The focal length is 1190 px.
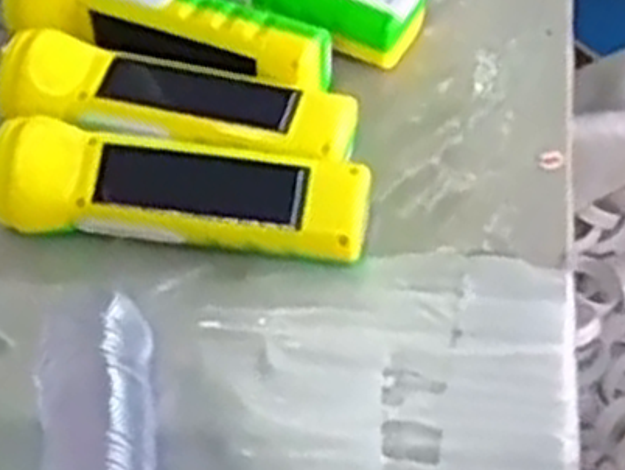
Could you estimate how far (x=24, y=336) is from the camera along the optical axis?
49.6cm

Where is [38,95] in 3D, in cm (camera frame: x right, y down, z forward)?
(-12.1, -6.1, 52.6)

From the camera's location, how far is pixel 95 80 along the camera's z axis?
536 mm

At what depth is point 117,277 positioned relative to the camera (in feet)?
1.674

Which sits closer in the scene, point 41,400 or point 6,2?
point 41,400

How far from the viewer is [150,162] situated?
0.512m

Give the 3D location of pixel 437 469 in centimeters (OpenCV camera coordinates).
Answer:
(4.8, 9.0, 45.4)

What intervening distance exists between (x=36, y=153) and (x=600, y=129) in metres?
0.401

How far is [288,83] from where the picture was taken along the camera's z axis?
1.749 ft

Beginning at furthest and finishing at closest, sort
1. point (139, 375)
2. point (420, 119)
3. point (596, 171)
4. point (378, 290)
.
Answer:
point (596, 171) > point (420, 119) > point (378, 290) > point (139, 375)

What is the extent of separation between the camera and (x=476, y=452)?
1.496ft

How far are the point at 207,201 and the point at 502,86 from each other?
152mm

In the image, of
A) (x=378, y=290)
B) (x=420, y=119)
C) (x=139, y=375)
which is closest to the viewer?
(x=139, y=375)

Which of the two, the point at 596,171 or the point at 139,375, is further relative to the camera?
the point at 596,171

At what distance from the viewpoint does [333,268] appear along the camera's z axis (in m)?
0.505

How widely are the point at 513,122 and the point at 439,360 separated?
0.132 meters

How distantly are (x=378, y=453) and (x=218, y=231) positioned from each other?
11.6 centimetres

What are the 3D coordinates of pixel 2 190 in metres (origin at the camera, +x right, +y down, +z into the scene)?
(-0.129, -0.018, 0.496)

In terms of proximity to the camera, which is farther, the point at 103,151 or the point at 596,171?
the point at 596,171

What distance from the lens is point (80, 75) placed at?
1.759 feet

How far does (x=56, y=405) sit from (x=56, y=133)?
4.42 inches

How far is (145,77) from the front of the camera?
21.40 inches

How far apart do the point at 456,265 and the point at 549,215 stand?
5.8 cm
